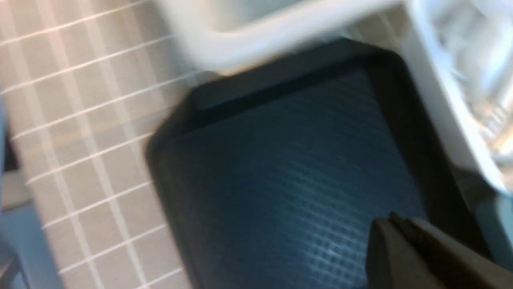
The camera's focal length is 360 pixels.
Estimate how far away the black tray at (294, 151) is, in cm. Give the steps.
True size ≈ 30.3 cm
Opposite edges: (172, 228), (432, 130)
Apparent size = √((432 − 172)² + (228 − 130)²) = 278 px
Distance = focal length × true size / apparent size = 360 × 30.3 / 278 = 39.2 cm
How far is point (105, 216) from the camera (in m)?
0.374
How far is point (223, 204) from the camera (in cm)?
38.4
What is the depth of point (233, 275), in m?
0.375
